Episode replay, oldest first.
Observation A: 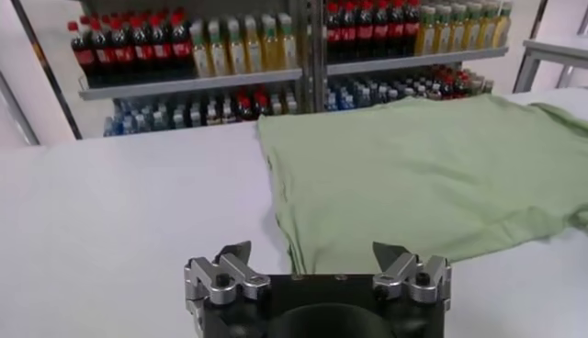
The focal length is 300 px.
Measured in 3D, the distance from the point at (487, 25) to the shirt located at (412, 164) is 1274 mm.
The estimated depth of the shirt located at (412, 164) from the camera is 471 mm.
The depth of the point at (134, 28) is 1128 mm.
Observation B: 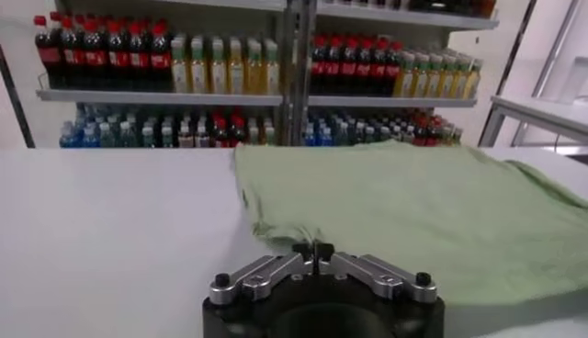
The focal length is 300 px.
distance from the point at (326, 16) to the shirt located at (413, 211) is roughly 1274 mm
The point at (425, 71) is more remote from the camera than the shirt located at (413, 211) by 921 mm.
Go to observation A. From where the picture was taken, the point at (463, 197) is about 397 mm away.
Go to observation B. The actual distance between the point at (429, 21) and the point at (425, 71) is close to 206 mm.
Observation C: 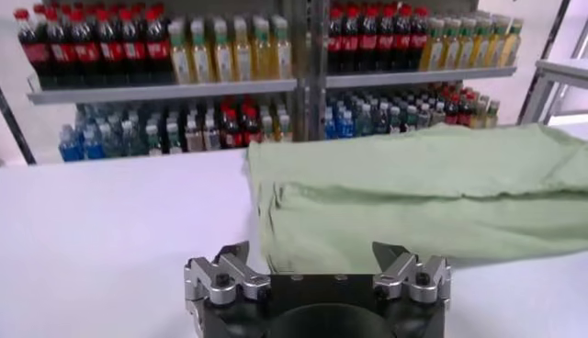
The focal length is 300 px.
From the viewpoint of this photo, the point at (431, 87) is 1493 mm away.
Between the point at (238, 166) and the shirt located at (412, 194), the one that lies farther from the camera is the point at (238, 166).
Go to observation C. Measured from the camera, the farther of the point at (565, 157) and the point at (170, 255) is the point at (565, 157).
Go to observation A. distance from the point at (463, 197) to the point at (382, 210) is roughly 114 mm
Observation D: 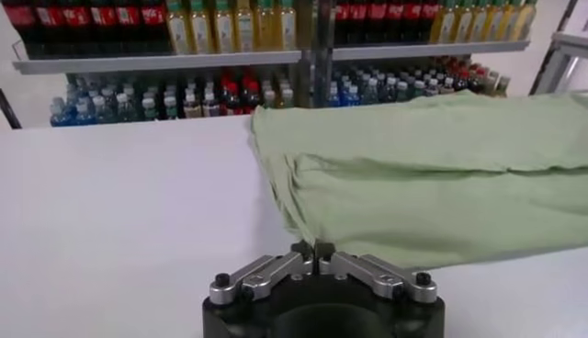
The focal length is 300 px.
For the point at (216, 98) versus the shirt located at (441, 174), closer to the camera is the shirt located at (441, 174).
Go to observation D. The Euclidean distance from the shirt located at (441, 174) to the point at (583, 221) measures 121 mm.
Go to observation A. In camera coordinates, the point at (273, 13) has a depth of 1435 mm.
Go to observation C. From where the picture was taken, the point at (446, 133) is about 523 mm away.
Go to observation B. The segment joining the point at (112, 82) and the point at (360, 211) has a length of 1109 mm.
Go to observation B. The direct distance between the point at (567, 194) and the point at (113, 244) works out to 698 mm.
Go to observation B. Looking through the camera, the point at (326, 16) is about 1443 mm away.
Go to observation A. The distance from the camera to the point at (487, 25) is 1337 mm.
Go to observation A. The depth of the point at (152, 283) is 309 mm.
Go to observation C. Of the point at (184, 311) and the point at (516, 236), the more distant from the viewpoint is the point at (516, 236).
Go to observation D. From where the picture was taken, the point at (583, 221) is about 265 mm away.
